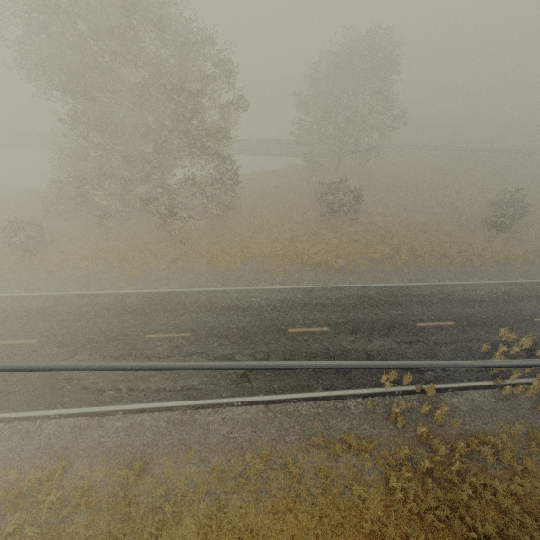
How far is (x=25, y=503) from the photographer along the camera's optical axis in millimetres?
10700

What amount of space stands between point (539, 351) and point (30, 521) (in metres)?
22.8

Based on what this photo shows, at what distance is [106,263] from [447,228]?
2725 centimetres

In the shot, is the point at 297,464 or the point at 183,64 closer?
the point at 297,464

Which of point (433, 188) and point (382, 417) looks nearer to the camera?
point (382, 417)

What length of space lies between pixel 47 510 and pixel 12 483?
6.79 ft

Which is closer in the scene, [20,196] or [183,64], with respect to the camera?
[183,64]

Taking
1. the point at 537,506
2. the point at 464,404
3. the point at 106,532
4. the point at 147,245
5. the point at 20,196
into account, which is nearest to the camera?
the point at 106,532

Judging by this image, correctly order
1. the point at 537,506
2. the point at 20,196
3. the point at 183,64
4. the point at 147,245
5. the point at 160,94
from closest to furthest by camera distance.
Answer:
the point at 537,506, the point at 160,94, the point at 183,64, the point at 147,245, the point at 20,196

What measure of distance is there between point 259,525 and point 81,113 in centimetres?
2347

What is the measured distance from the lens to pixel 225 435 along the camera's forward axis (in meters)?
12.5

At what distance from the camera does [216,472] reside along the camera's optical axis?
11.3 m

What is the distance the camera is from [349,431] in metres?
12.7

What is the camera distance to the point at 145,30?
1621 cm

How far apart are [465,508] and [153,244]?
22.4 metres

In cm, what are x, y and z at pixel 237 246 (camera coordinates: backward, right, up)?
(-2281, -238, 180)

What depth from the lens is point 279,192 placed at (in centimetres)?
3048

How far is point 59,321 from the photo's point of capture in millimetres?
16509

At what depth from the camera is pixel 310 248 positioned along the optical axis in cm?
2337

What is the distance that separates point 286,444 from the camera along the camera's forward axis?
1224cm

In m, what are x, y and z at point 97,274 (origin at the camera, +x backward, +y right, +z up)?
(-20.01, -11.15, -0.28)

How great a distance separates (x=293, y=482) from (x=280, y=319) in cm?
769
